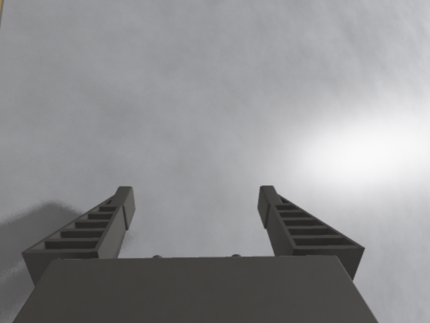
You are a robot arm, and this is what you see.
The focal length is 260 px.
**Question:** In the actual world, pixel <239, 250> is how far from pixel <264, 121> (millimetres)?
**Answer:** 127 millimeters

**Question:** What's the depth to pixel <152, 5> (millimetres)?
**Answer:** 229 millimeters

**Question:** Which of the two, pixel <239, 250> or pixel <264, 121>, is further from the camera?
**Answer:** pixel <264, 121>

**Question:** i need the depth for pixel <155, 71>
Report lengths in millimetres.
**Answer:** 218 millimeters

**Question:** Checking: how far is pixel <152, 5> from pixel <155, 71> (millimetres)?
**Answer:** 66 millimeters

